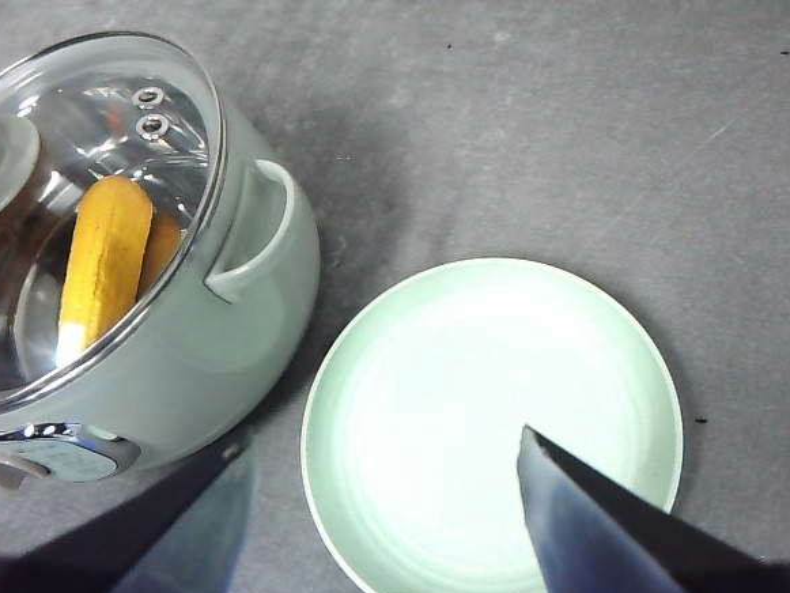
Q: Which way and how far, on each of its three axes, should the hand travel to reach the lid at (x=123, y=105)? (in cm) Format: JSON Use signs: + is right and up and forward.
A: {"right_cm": -15.9, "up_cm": 6.1, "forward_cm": 27.7}
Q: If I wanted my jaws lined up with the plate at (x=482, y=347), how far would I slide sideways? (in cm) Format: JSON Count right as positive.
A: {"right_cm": 5.6}
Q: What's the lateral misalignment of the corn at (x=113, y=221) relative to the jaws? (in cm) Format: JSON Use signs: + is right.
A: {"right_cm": -17.3}
